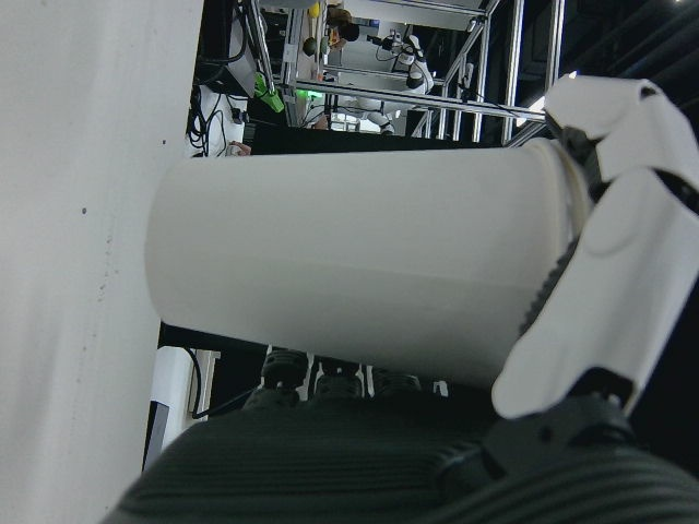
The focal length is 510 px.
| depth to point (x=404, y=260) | 0.110 metres |
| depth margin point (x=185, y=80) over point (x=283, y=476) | 0.352 metres |
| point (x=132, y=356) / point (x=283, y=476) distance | 0.340 metres |
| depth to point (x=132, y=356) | 0.376 metres |
